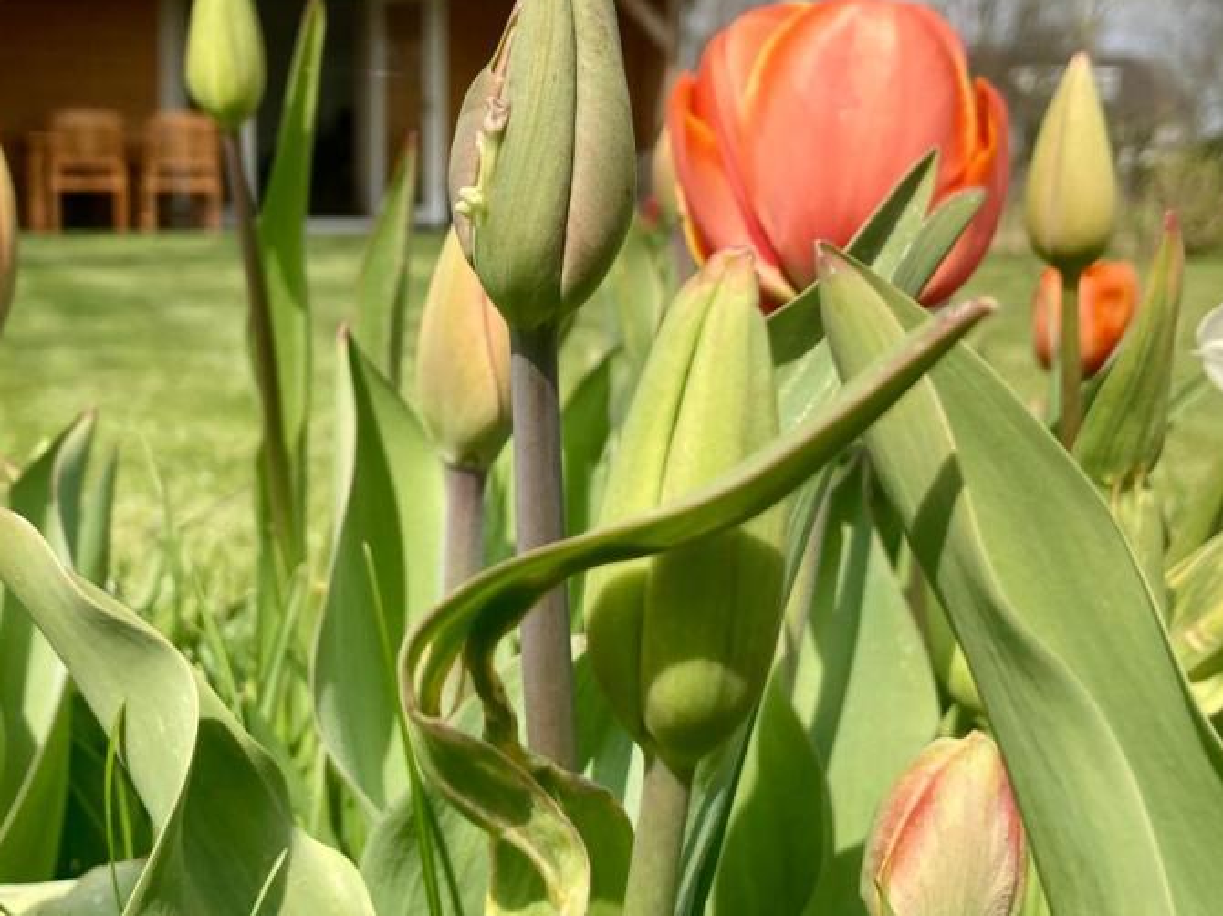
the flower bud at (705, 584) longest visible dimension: 6.6 cm
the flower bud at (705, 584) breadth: 2.3 cm
